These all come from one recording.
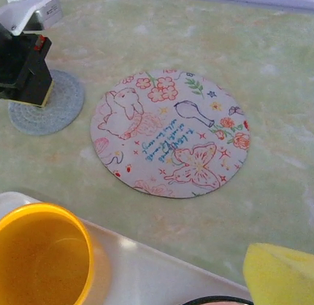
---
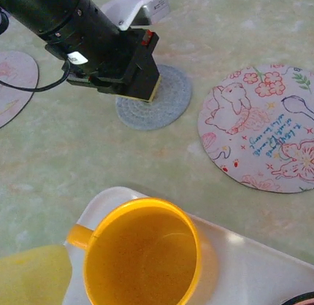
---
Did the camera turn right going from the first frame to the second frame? No.
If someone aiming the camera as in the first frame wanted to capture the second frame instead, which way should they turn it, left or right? Left.
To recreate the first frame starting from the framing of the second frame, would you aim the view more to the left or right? Right.
